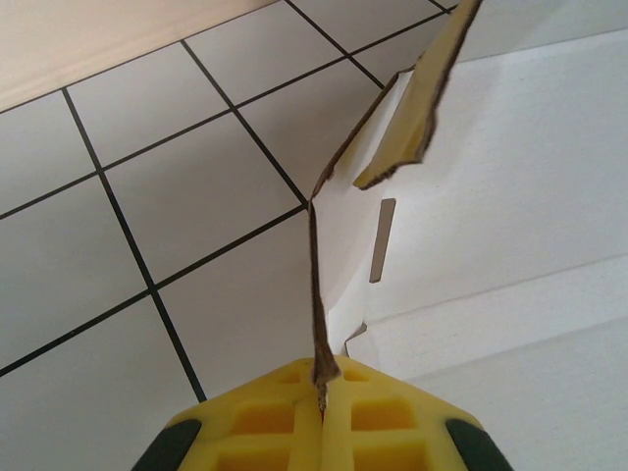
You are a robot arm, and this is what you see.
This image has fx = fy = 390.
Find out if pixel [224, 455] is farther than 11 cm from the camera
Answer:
No.
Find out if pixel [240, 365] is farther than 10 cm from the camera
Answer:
Yes.
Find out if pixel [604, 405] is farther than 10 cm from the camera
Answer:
Yes.
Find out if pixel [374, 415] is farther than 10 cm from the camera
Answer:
No.
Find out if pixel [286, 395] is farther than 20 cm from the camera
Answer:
No.
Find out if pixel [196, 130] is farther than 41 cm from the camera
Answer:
No.
